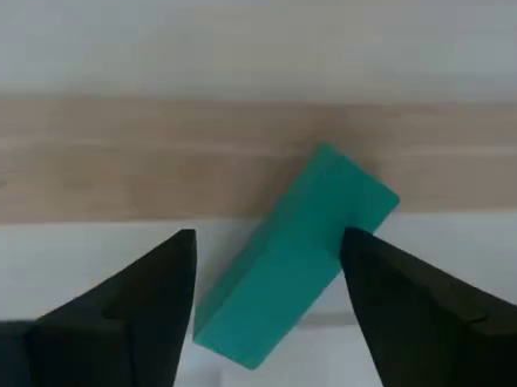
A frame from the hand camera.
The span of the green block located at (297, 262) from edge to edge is 0.026 metres.
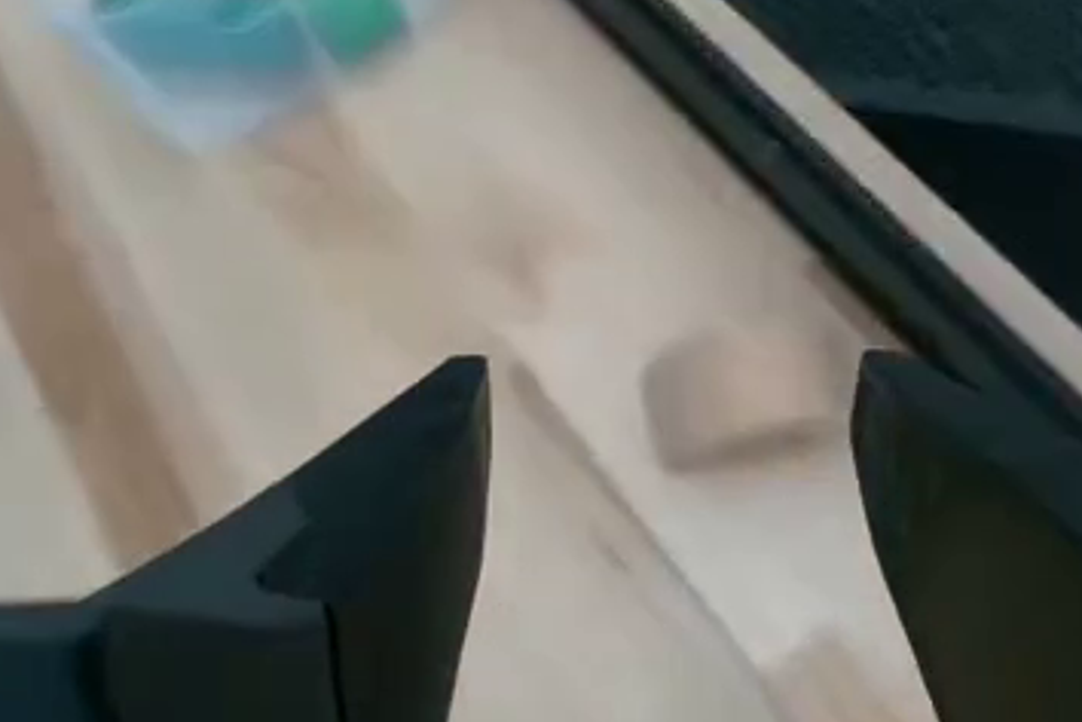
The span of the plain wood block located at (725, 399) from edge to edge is 0.055 metres.
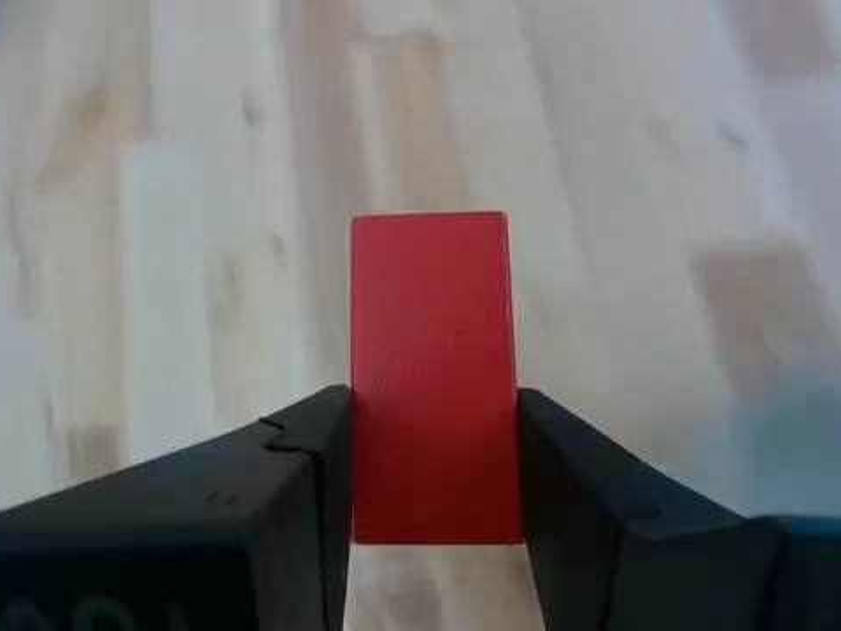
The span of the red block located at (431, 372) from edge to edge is 0.030 metres.
